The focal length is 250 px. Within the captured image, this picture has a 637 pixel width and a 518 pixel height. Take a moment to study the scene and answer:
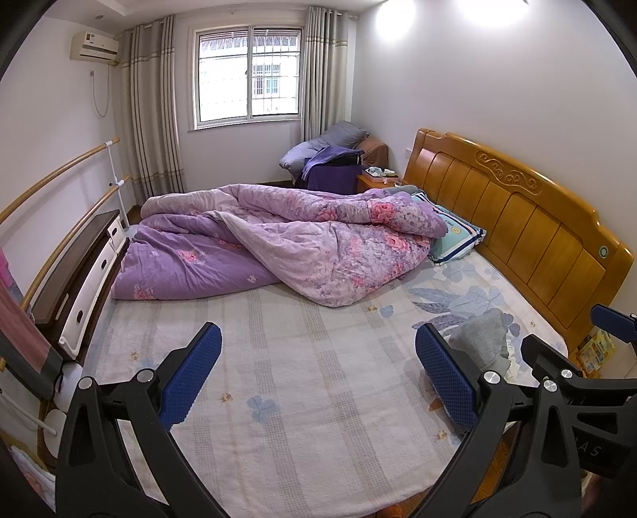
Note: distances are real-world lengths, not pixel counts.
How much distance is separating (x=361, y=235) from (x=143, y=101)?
10.087 feet

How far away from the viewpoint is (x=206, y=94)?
7.814ft

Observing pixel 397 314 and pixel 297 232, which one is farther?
pixel 297 232

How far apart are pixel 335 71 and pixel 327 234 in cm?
263.2

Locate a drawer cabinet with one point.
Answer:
(79, 294)

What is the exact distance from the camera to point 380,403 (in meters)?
0.61

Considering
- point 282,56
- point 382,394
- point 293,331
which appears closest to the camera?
point 382,394

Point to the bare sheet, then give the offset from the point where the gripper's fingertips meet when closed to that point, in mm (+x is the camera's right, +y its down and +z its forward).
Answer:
(299,359), offset (-62, 293, 604)

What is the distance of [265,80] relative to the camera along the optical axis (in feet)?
8.23

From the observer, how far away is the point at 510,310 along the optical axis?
88.0 cm

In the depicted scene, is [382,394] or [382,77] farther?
[382,77]

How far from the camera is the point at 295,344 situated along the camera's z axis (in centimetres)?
77.9

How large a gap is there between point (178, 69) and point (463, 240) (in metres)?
3.42

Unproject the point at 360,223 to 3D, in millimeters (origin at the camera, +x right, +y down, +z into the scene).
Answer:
(192, -156, 1123)

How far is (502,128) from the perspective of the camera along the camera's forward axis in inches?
39.31

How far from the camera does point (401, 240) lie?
3.446ft

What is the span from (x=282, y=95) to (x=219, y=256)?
8.871 feet

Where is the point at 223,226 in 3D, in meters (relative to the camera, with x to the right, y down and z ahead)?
(-0.449, -0.142, 1.085)

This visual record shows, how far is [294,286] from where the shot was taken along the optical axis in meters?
0.95
